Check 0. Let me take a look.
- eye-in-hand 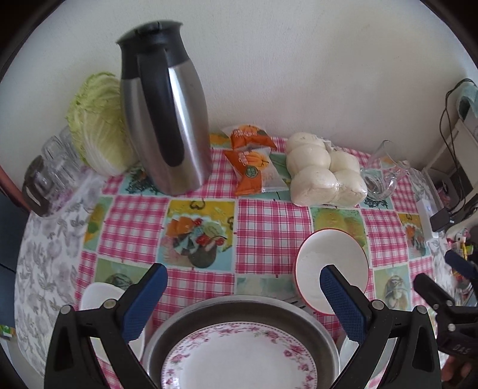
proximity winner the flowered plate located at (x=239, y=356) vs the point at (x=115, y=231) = the flowered plate located at (x=239, y=356)
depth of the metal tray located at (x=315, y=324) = 17.2 cm
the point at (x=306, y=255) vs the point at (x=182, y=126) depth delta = 5.7 cm
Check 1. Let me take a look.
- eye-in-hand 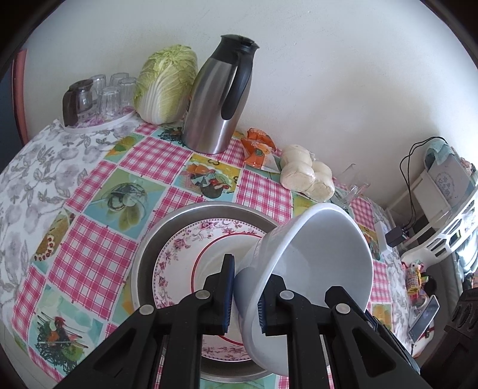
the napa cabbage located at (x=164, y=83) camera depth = 30.2 cm
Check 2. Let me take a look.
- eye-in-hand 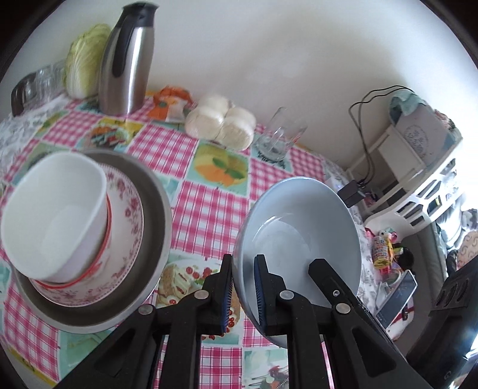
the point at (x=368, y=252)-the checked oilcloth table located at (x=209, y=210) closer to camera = the checked oilcloth table located at (x=209, y=210)
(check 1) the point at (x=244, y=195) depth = 36.9 cm
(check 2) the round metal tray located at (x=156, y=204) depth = 19.7 cm
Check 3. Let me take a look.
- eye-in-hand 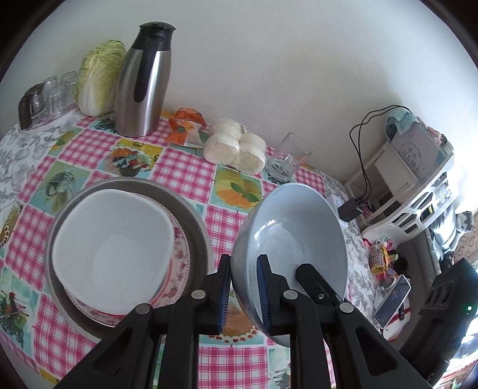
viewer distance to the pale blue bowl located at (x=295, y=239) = 15.9 cm
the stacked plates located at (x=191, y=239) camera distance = 23.7 cm
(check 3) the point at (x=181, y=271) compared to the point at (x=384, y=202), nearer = the point at (x=181, y=271)
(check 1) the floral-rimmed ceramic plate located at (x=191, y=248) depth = 22.8 cm
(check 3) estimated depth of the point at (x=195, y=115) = 43.8 cm
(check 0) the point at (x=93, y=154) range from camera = 23.2 cm
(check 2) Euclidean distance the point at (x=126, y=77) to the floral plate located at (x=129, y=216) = 31.1 cm
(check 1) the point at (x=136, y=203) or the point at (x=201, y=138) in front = the point at (x=136, y=203)
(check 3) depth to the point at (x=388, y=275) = 47.5 cm
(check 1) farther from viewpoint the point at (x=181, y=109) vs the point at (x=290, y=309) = the point at (x=181, y=109)
